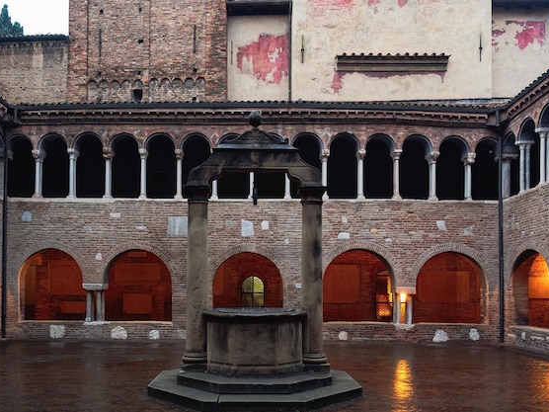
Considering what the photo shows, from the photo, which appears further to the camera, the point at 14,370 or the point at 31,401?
the point at 14,370

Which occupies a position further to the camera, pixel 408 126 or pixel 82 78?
pixel 82 78

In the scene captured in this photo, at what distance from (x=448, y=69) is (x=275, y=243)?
36.6 feet

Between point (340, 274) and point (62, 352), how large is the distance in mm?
11571

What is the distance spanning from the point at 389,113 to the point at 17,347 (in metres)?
13.7

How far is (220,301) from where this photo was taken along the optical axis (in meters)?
25.6

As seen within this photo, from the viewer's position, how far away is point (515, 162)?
22196mm

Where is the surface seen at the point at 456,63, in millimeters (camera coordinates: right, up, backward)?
(7465, 5827, -27018)

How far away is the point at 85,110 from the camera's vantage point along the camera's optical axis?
71.4 feet

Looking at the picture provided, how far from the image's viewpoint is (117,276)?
1030 inches

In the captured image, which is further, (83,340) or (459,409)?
(83,340)

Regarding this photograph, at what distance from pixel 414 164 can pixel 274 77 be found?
7.91m

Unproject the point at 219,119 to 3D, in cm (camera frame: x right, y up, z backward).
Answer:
(-182, 289, -2183)

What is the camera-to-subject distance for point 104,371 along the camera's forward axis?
14718 millimetres

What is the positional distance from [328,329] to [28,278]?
1268 cm

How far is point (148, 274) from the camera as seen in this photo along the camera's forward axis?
26.1 meters

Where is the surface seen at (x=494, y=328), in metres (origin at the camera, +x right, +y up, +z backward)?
(7.22, -4.02, -21.67)

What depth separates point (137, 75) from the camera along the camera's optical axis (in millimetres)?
27597

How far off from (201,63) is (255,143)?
50.5 ft

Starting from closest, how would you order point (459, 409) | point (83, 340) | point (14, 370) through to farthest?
point (459, 409) → point (14, 370) → point (83, 340)

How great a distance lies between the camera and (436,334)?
21667 mm

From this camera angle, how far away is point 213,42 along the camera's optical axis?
27381 millimetres

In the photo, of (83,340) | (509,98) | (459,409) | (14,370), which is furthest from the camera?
(509,98)
